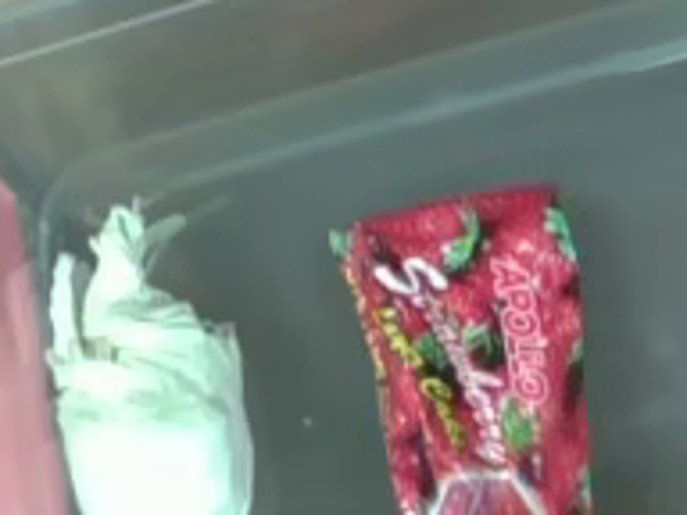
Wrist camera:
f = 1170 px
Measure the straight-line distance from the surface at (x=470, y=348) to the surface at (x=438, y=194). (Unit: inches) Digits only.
1.8

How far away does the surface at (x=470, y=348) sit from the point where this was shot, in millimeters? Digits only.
290

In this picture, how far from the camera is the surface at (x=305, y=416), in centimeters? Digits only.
30.1

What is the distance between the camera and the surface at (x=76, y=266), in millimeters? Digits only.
293

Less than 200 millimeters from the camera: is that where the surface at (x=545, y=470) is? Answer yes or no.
no

